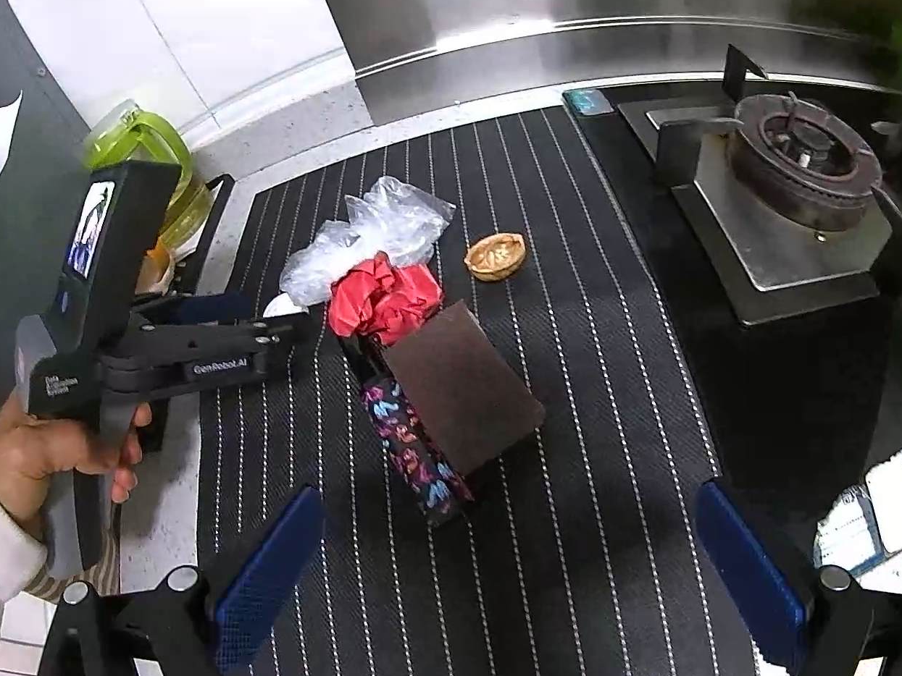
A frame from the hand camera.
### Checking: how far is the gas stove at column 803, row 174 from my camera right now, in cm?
Somewhere near 21.7 centimeters.

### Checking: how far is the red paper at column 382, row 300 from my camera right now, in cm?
Somewhere near 22.2 centimeters.

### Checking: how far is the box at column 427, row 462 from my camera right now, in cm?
Somewhere near 19.6 centimeters.

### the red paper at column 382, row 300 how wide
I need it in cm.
Roughly 6.1 centimeters.

